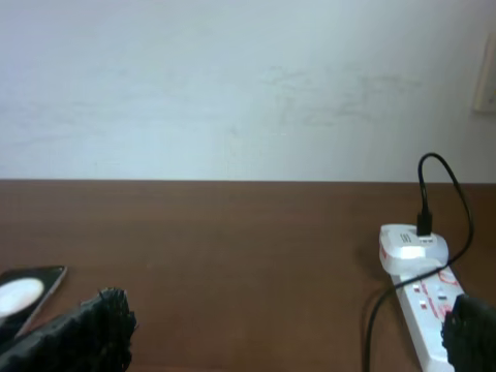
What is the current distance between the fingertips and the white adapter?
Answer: approximately 0.291 m
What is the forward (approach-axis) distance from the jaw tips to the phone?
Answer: approximately 0.176 m
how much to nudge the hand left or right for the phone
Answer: 0.295 m to the left
